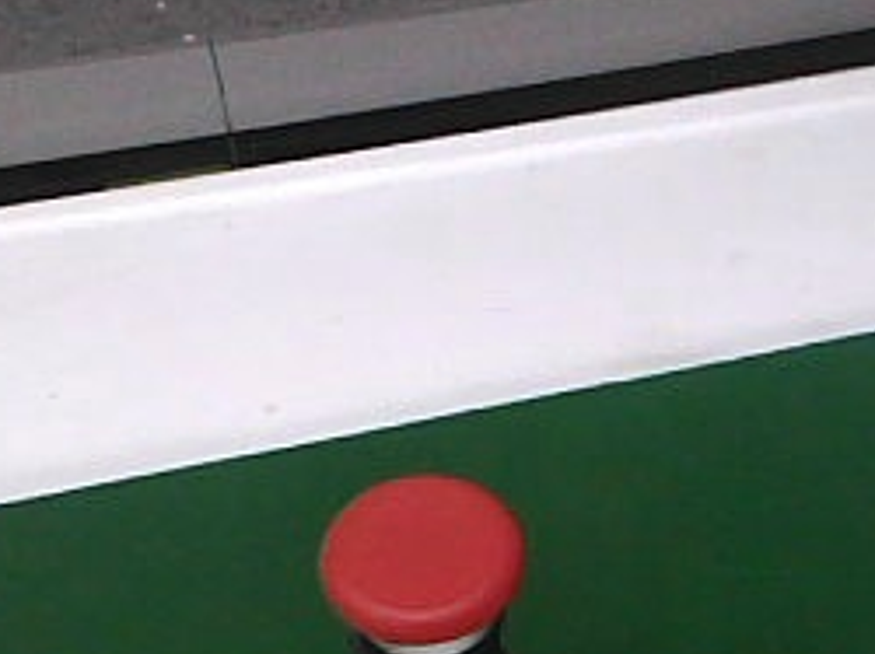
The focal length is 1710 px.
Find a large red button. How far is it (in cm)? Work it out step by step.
Position in the image: (421, 557)
Edge pixels: (323, 561), (523, 561)
Apparent size = 523 − 323 = 200 px
True size ≈ 3.6 cm
Depth = focal length × true size / apparent size = 1710 × 3.6 / 200 = 30.8 cm
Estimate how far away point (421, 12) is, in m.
0.562
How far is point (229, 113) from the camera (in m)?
0.592
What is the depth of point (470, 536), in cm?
31.2
